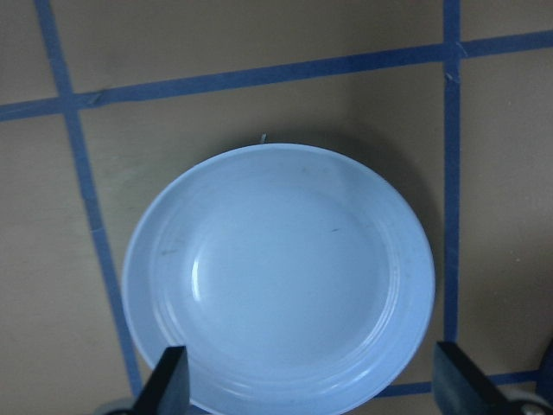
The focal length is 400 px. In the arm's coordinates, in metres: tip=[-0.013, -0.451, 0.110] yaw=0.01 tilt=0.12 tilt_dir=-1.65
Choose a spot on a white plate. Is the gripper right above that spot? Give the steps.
White plate: pixel (279, 261)
Going straight down, the gripper lands at: (298, 256)
Gap right in the image: about -0.013 m
Gap up in the image: about -0.003 m
Image right, in the arm's axes = (cos(yaw), sin(yaw)) = (cos(0.01), sin(0.01)) = (1.000, 0.010)
Image up, in the arm's axes = (-sin(yaw), cos(yaw)) = (-0.010, 1.000)
Move = gap right * image right + gap up * image up = -0.013 * (1.000, 0.010) + (-0.003) * (-0.010, 1.000) = (-0.013, -0.003) m
Goal = tip + move = (-0.013, -0.451) + (-0.013, -0.003) = (-0.026, -0.454) m
Distance to move = sqrt((-0.013)^2 + (-0.003)^2) = 0.013 m
Lined up (within 0.02 m)? 0.013 < 0.02, so yes
